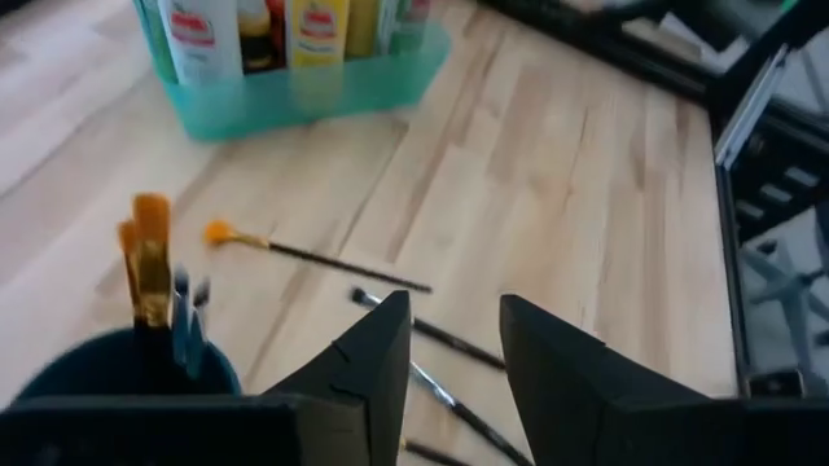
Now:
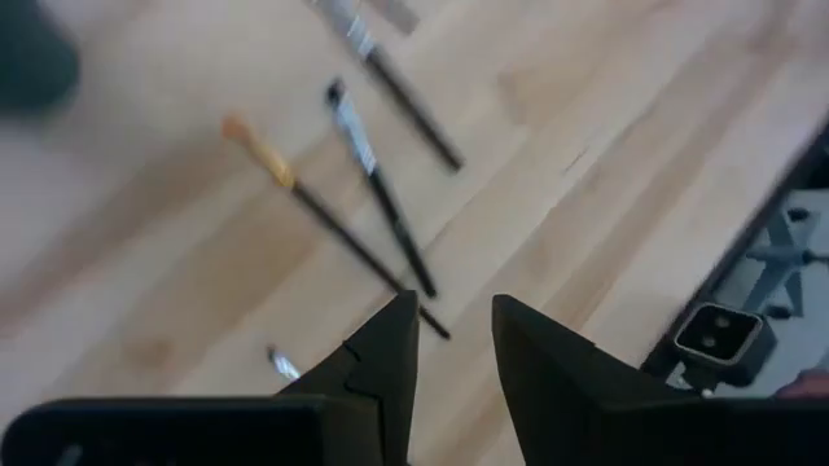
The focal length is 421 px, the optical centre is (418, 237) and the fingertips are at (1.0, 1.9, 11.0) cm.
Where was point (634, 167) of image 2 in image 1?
[623, 296]
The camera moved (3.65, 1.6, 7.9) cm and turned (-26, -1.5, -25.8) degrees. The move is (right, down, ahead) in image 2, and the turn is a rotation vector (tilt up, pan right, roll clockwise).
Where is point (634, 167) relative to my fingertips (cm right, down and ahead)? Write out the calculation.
Match in image 1: (623, 296)
Lens distortion: small, but the parallax is too slight for a reliable depth
Depth: about 29.9 cm
Right of the camera: about 15.5 cm
Down from the camera: about -5.0 cm
From the fingertips = (right, down, depth) - fingertips = (15.5, -5.0, 29.9) - (1.0, 1.9, 11.0) = (14.5, -6.9, 18.9) cm
Would the fingertips close on that exact spot? no
